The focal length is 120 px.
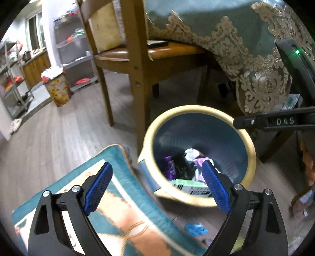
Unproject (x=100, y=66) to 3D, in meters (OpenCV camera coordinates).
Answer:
(-0.210, -0.231, 0.363)

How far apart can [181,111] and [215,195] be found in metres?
0.261

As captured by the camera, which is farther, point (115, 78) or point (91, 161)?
point (115, 78)

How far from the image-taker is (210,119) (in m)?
0.330

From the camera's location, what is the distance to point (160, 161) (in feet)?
1.111

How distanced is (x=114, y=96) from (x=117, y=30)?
2.133ft

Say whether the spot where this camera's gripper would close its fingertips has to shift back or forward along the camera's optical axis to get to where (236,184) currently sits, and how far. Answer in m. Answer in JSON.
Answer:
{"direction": "back", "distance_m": 0.060}

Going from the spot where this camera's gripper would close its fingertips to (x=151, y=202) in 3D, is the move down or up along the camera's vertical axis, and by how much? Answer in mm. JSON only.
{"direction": "down", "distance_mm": 100}

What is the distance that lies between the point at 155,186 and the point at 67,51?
1.402 meters

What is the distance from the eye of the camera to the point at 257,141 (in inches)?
21.51

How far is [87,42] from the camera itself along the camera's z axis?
865 millimetres

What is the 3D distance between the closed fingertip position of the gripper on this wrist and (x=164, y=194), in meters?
0.088

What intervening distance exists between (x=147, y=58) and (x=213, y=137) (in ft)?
0.980

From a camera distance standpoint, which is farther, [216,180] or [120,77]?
[120,77]

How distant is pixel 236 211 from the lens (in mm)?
47

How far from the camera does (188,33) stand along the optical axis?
0.895ft

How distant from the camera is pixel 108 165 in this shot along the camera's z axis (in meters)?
0.108

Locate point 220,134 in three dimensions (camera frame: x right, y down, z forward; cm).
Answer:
(18.8, 1.2, 33.1)

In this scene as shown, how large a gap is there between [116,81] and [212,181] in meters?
1.226

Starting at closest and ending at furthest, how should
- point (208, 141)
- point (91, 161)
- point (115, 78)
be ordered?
point (91, 161)
point (208, 141)
point (115, 78)

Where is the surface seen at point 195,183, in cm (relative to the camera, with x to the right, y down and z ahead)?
(10.6, 15.3, 31.1)

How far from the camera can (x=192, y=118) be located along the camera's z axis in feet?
1.114

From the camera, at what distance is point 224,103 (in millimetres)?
781

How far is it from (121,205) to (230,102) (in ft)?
3.018

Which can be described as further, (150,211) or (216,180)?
(150,211)

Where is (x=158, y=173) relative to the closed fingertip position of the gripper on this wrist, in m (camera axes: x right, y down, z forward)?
(0.000, 0.040, 0.068)

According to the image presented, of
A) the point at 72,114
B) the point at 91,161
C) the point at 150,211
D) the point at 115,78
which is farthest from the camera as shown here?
the point at 115,78
